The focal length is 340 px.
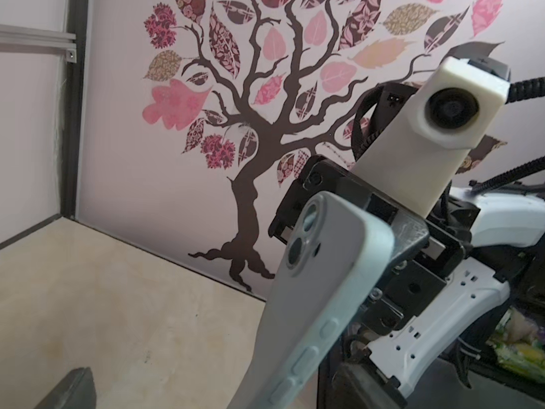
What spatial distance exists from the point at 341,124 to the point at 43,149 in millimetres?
727

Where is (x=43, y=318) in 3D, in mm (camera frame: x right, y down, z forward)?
(-415, 195, 546)

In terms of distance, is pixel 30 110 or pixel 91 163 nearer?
pixel 30 110

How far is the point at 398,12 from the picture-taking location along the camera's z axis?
687mm

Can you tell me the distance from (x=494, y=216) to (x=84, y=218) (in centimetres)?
93.9

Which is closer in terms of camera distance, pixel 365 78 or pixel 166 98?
pixel 365 78

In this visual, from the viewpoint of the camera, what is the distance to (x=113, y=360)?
0.532m

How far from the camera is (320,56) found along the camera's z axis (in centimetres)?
72.4

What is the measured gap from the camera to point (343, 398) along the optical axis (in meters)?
0.097

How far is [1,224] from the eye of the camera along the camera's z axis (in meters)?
0.694

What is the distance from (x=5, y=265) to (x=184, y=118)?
501 millimetres

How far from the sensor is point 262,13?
712 millimetres

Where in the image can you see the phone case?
[303, 316]

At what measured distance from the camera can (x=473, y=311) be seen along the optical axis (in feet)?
1.659

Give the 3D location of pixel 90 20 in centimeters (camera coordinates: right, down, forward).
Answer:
(-45.1, -42.8, 75.7)

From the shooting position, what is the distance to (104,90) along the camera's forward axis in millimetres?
805

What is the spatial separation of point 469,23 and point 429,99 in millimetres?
621
